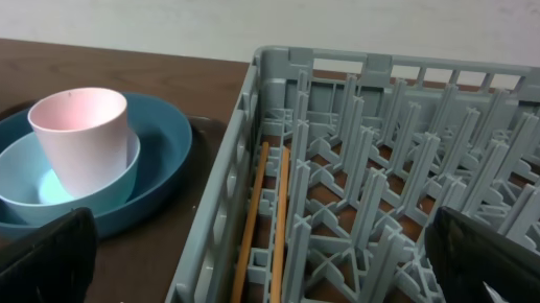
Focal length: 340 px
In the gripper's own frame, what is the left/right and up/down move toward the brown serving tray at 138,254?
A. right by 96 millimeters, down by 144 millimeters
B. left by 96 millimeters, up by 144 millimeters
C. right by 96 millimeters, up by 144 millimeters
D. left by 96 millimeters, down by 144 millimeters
D
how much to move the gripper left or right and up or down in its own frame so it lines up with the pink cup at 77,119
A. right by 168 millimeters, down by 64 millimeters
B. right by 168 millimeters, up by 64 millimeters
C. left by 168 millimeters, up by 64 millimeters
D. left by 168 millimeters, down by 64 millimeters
D
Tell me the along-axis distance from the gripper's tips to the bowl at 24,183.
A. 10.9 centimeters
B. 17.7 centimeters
B
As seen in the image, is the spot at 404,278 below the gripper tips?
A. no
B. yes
B
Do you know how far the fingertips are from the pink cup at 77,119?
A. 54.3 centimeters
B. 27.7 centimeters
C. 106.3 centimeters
B
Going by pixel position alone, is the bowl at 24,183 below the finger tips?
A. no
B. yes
A
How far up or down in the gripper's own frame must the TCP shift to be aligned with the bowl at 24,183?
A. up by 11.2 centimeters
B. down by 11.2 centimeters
B
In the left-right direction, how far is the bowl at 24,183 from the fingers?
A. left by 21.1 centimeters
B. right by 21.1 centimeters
A
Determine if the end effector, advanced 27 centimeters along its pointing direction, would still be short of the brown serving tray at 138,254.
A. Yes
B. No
B
